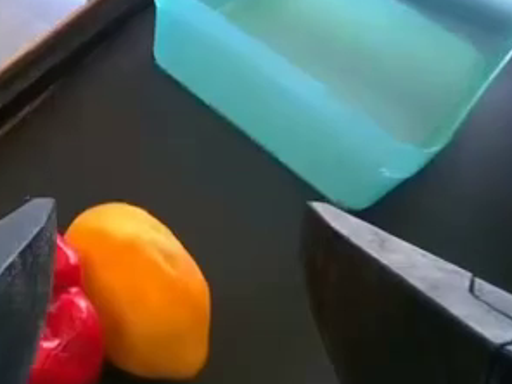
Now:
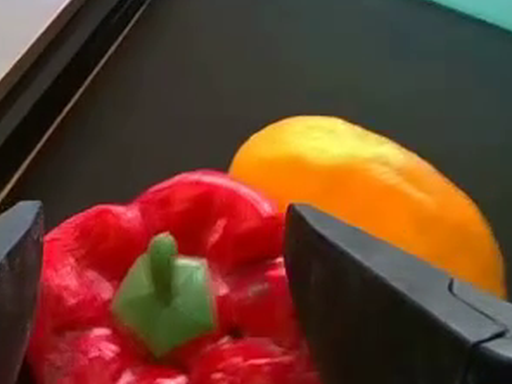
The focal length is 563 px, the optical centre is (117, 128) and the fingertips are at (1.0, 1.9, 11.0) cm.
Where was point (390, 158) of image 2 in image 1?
[159, 242]
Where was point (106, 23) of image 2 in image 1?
[19, 97]
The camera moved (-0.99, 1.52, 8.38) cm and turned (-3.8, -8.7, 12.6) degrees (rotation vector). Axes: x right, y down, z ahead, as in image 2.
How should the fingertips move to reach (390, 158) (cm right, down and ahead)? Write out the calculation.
Match in image 1: (159, 242)
Lens distortion: small
Without the rotation = (159, 242) rotated by (3.8, 8.7, -12.6) degrees = (265, 185)
Shift in x = 265 - 390 = -125 px
Pixels from centre = 265 - 117 = 148 px
Depth = (focal length · move right - pixels from centre · move ahead) / shift = (563 · (-0.99) - 148 · 8.38) / (-125) = (-557.37 - 1240.24) / (-125) = -1797.61 / (-125) = 14.4 cm
Right of the camera = (x - centre x) · depth / focal length = (390 - 117) · 14.4 / 563 = 7.0 cm
Down from the camera = (y - centre y) · depth / focal length = (158 - 128) · 14.4 / 563 = 0.8 cm
From the fingertips = (right, down, depth) - fingertips = (7.0, 0.8, 14.4) - (1.0, 1.9, 11.0) = (6.0, -1.1, 3.4) cm
Would closing now pinch that exact spot? no
